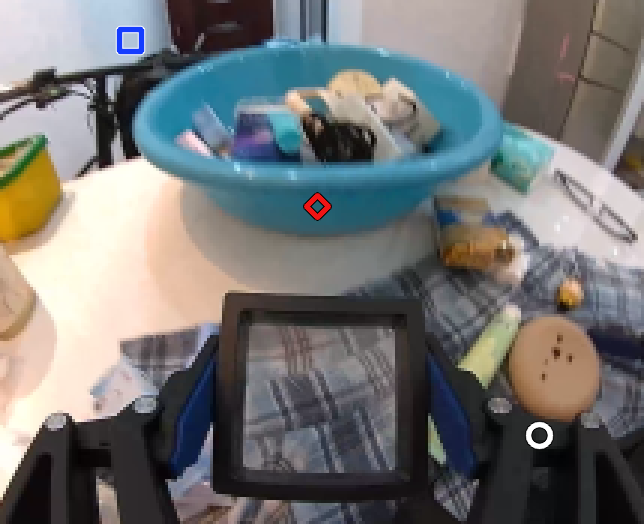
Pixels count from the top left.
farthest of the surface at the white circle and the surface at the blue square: The surface at the blue square
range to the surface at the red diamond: 21.8 cm
